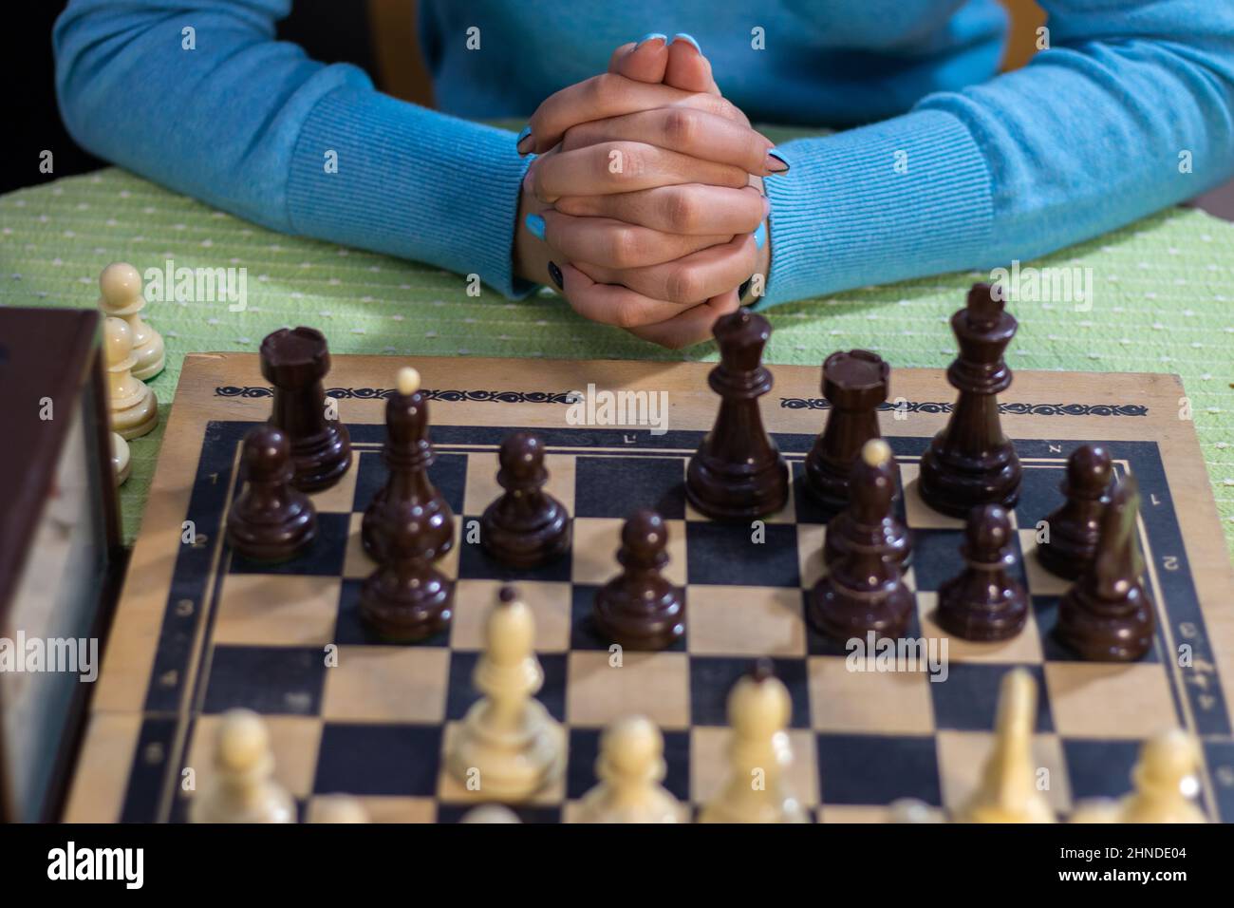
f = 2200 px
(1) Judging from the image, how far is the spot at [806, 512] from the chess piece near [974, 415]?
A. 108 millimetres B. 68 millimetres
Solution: B
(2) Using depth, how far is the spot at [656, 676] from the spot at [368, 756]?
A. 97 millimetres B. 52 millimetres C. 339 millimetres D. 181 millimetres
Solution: A
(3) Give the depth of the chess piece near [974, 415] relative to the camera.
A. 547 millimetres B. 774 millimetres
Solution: B
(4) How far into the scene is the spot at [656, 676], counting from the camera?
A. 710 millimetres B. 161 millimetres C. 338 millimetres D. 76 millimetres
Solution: A
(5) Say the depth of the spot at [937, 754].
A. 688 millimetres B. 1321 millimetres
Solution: A
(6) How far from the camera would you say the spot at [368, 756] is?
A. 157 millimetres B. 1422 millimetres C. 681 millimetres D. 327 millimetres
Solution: C
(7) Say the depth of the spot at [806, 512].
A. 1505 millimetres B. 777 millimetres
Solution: B
